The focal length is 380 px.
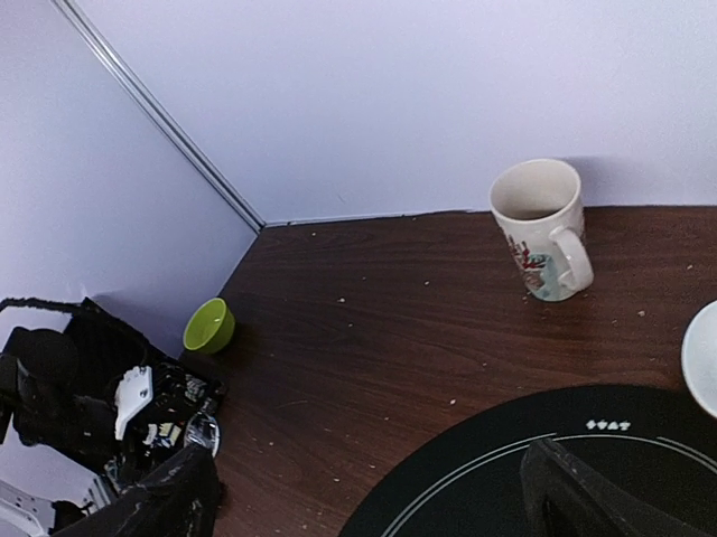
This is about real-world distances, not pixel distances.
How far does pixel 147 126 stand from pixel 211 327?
0.459 meters

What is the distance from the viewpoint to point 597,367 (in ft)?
1.043

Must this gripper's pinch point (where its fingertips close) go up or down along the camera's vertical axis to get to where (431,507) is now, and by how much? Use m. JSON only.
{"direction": "down", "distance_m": 0.179}

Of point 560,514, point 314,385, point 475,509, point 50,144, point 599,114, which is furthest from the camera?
point 50,144

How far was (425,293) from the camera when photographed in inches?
19.74

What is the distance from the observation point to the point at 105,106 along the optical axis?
62.3 centimetres

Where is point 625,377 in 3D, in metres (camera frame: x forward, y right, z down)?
(0.295, 0.252, 0.108)

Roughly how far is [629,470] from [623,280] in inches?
8.18

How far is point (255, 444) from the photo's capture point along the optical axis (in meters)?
0.473

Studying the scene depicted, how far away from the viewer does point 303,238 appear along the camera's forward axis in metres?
0.755

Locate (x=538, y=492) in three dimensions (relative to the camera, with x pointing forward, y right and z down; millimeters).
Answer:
(78, 44, 58)

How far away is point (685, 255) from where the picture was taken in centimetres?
32.4

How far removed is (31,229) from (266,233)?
52.3cm

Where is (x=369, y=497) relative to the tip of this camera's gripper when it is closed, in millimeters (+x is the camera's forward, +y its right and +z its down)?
(258, 4, 189)

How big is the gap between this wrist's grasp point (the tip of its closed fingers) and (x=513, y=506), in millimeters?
277

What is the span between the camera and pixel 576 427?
0.292 m

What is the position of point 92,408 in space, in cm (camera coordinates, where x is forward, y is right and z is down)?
(28.3, -26.0, 13.8)

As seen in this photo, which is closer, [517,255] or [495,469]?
[495,469]

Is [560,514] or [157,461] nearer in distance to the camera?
[560,514]

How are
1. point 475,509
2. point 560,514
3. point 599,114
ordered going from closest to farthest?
point 560,514 → point 475,509 → point 599,114

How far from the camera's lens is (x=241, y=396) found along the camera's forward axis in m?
0.551

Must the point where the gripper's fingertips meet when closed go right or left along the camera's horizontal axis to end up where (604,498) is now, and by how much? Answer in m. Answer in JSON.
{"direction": "right", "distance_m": 0.047}

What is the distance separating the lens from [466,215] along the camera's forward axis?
55.6 centimetres

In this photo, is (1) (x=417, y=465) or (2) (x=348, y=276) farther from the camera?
(2) (x=348, y=276)

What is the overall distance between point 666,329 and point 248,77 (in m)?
0.661

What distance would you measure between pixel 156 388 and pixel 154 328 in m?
0.529

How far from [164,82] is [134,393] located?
2.044 ft
